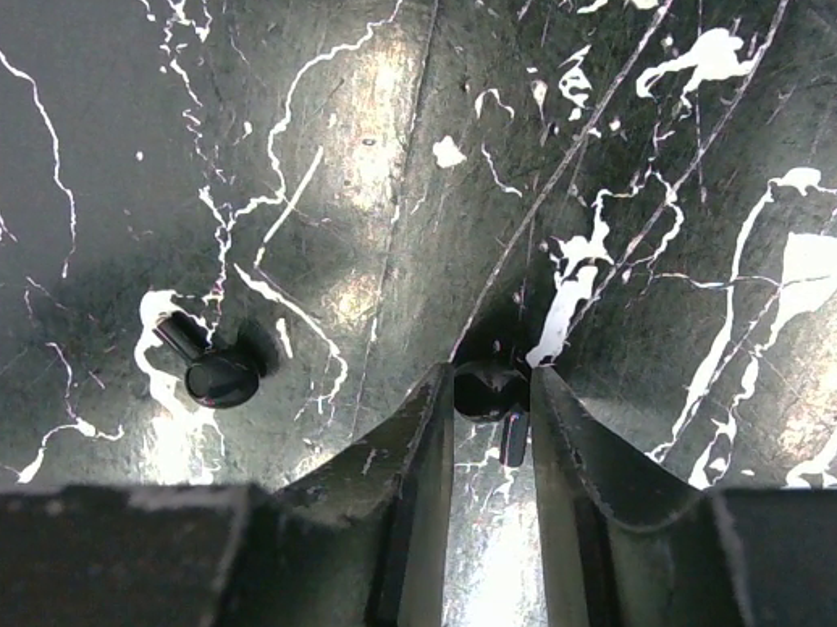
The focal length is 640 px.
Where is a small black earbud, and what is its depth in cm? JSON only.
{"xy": [222, 377], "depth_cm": 15.4}
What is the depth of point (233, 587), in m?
0.037
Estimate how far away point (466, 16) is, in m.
0.124
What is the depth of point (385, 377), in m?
0.160
